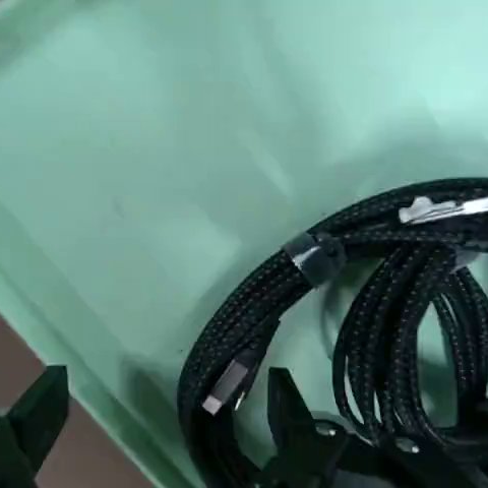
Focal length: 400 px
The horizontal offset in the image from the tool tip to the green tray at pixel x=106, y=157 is 1.1 inches left.
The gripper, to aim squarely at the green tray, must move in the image up.
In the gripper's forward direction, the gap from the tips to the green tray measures 0.9 inches.
